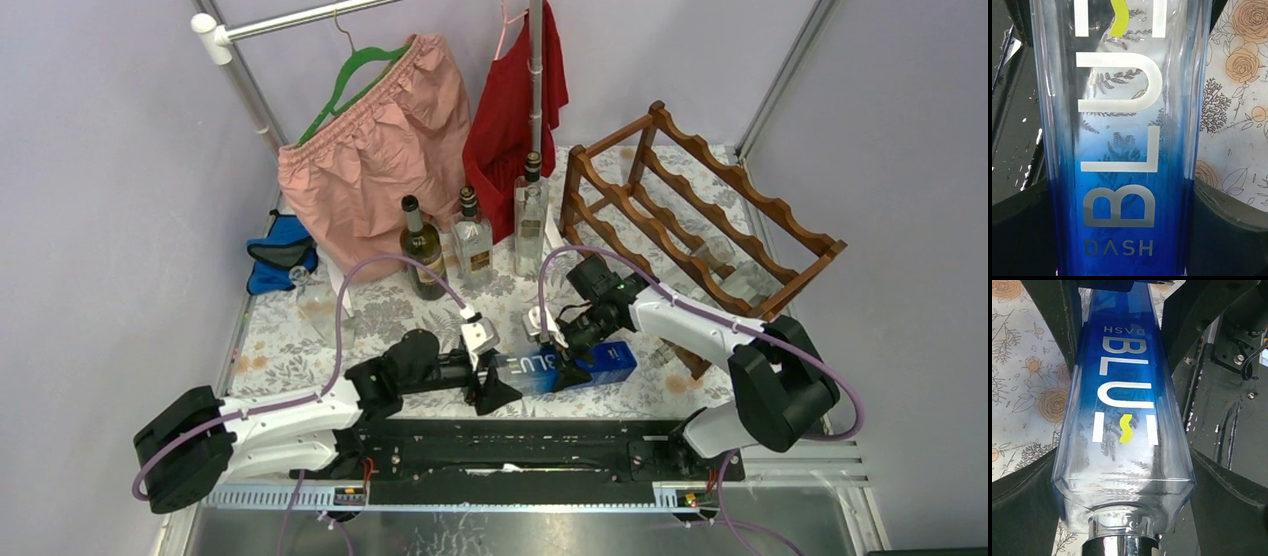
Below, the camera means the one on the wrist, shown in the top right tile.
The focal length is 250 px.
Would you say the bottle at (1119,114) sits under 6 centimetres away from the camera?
No
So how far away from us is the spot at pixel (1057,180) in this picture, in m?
0.094 metres from the camera.
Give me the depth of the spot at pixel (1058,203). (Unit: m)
About 0.097 metres.
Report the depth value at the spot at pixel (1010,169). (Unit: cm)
It's about 23.1 centimetres away.
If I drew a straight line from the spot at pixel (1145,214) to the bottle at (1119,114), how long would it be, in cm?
Around 4.1 centimetres, point to point.
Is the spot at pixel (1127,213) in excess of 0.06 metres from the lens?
Yes
